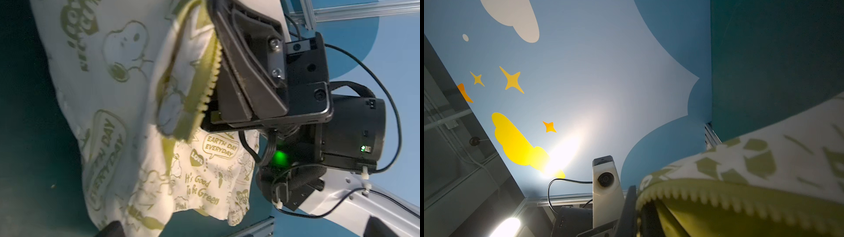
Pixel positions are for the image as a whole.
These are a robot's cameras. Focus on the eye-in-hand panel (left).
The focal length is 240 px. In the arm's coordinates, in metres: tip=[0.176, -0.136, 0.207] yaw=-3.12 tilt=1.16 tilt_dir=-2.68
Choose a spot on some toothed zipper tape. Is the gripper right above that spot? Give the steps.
Toothed zipper tape: pixel (210, 83)
Spot straight below the gripper: (1, 157)
Gap right in the image ≈ 0.007 m
Gap up in the image ≈ 0.053 m
Image right, in the arm's axes = (cos(yaw), sin(yaw)) = (cos(-3.12), sin(-3.12)) = (-1.000, -0.022)
Image up, in the arm's axes = (-sin(yaw), cos(yaw)) = (0.022, -1.000)
Move = gap right * image right + gap up * image up = 0.007 * (-1.000, -0.022) + 0.053 * (0.022, -1.000) = (-0.006, -0.053) m
Goal = tip + move = (0.176, -0.136) + (-0.006, -0.053) = (0.170, -0.189) m
Length of the move = sqrt((-0.006)^2 + (-0.053)^2) = 0.053 m
Lined up (within 0.02 m)? 0.053 >= 0.02, so no
